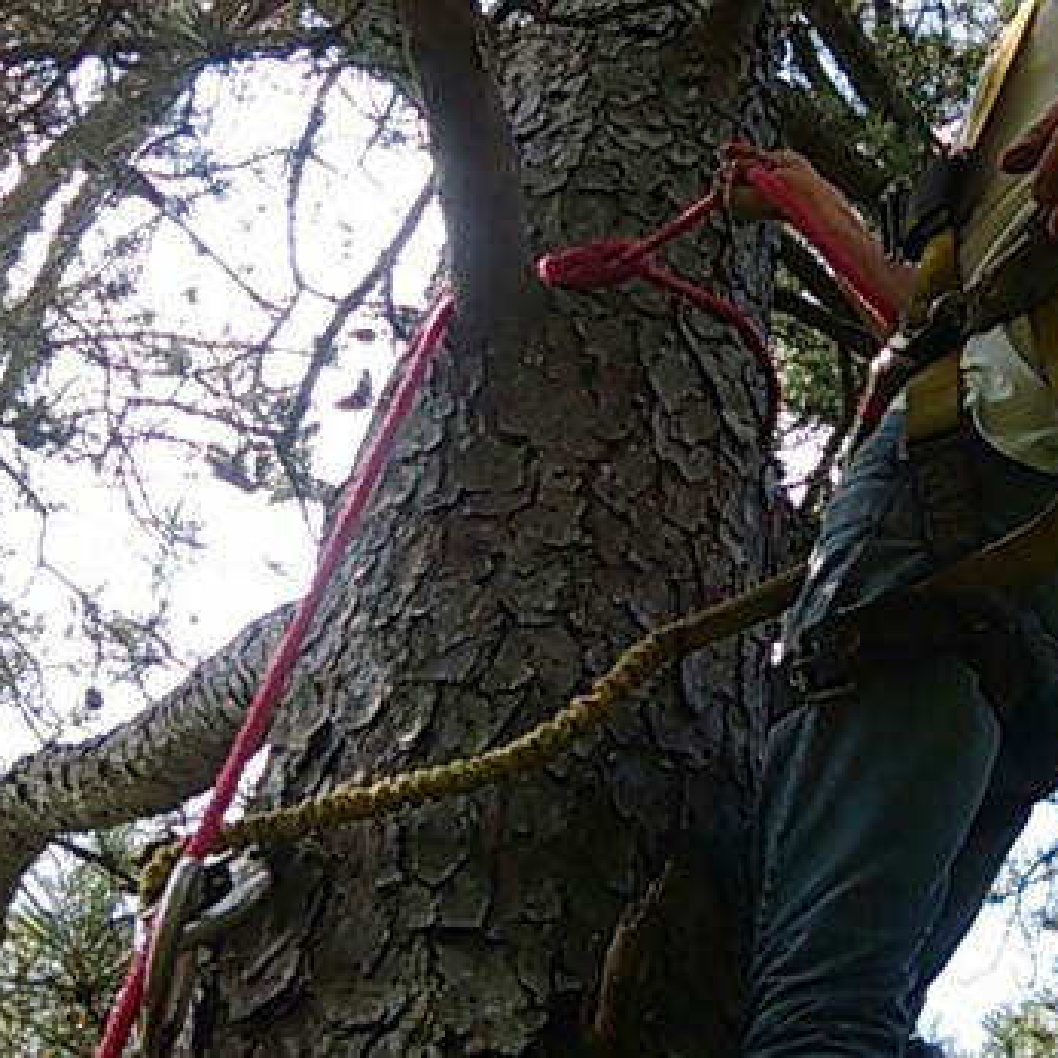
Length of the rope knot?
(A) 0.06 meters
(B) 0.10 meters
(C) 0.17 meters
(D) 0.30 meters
B

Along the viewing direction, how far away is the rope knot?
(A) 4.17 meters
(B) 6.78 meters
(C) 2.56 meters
C

